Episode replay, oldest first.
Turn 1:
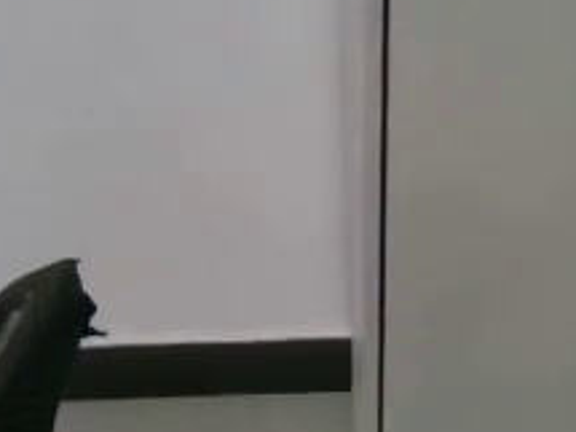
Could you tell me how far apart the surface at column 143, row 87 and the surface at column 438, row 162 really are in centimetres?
30.3 cm

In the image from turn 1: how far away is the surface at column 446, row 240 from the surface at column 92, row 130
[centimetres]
33.0 cm

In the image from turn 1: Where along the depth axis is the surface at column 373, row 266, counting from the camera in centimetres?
43.7 cm

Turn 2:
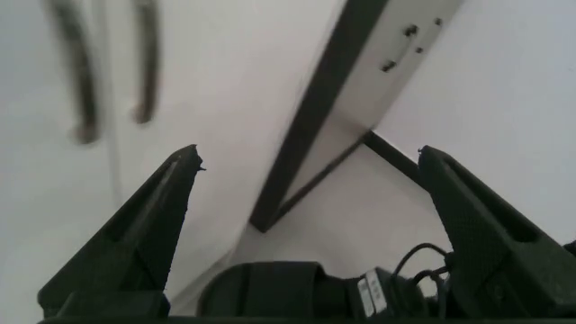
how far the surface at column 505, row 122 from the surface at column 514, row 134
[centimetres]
5.6 cm

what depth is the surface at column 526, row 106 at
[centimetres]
94.5 cm

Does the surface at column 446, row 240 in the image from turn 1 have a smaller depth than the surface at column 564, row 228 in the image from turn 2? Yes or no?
yes

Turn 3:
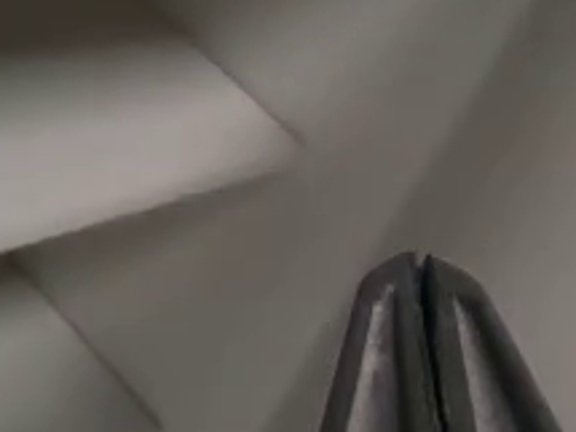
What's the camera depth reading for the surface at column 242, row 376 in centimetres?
45.7 cm

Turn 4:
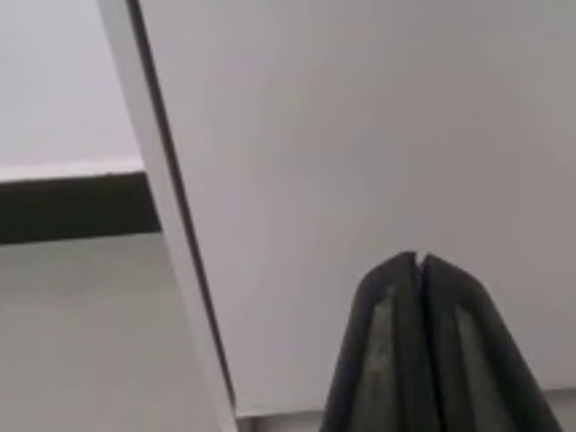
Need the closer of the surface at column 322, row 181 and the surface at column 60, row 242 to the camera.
the surface at column 322, row 181

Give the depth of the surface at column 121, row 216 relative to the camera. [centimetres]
64.7 cm

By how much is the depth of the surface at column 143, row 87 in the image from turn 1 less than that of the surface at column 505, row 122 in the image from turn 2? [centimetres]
36.3 cm

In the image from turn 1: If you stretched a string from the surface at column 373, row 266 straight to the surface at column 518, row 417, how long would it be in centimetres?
14.6 cm

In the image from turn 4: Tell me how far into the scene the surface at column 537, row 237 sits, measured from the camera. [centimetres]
34.8 cm

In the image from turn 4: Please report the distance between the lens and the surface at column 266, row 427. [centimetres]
54.2 cm

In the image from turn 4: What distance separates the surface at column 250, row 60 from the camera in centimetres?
27.4 cm

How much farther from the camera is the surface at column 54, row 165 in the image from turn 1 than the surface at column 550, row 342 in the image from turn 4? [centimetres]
27.1 cm

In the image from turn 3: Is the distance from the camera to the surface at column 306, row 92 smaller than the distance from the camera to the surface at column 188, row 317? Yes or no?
yes

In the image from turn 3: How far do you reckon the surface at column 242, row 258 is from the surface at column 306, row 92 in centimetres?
9.5 cm

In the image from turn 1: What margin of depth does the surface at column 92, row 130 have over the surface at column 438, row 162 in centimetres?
25.9 cm

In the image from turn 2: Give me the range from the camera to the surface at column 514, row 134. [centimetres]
101.3 cm

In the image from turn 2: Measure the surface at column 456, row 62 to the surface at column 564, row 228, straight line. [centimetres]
70.4 cm

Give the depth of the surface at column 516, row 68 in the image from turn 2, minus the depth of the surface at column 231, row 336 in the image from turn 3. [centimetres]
44.8 cm

